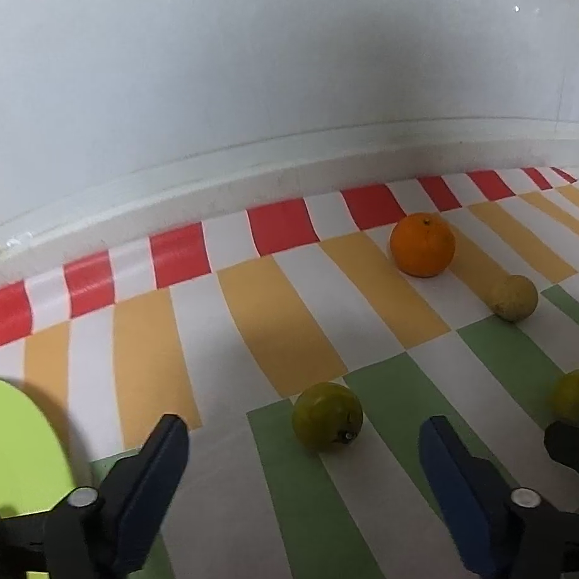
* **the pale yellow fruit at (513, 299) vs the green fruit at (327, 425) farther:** The pale yellow fruit
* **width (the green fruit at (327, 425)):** 1.1 in
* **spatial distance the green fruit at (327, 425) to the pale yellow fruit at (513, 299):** 5.1 in
